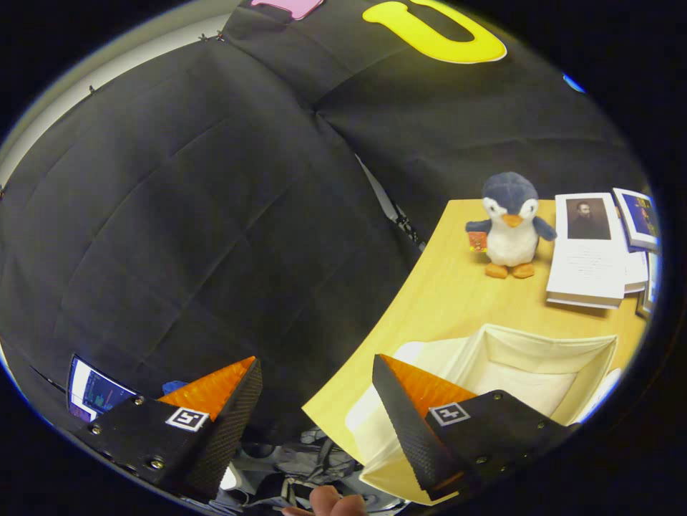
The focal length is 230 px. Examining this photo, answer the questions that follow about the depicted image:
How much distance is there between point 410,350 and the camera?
16.92 inches

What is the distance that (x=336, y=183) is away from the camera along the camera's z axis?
84.9 centimetres

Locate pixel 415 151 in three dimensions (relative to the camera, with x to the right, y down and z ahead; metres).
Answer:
(0.257, -0.419, 0.710)

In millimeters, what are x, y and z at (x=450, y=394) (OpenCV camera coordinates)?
(52, 70, 82)

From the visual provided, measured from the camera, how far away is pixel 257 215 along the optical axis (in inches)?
26.87

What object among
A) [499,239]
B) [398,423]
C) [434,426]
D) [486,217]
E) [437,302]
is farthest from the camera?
[486,217]

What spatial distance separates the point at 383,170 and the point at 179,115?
78.9cm

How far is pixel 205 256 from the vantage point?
59.5 centimetres

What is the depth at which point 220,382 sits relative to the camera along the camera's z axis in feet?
0.304

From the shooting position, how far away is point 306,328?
84.2cm

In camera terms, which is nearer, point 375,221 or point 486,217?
point 486,217

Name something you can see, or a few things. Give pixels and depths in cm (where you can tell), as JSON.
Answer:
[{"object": "black cloth wall", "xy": [195, 236], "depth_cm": 56.8}, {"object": "pale wooden worktop", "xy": [446, 301], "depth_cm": 47.6}, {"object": "cream storage box", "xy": [538, 358]}, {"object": "grey-and-white plush penguin", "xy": [510, 226], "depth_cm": 32.1}]

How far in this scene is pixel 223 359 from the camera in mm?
645

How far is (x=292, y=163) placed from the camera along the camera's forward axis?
72.7cm

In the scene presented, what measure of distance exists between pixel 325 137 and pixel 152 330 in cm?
97.2

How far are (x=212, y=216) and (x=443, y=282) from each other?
2.134ft

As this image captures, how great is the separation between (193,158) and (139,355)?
71.6 cm

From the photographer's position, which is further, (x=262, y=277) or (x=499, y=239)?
(x=262, y=277)
